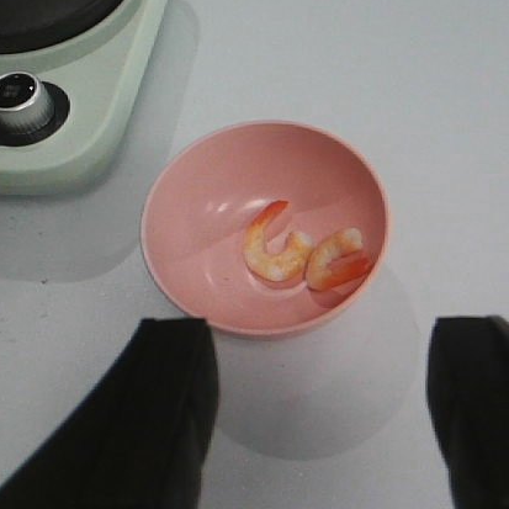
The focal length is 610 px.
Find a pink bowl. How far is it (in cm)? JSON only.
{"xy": [208, 194], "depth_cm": 37.1}
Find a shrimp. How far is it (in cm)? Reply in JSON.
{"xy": [324, 275], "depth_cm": 35.7}
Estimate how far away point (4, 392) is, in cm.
33.9
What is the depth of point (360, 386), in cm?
34.2
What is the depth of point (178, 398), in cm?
9.1
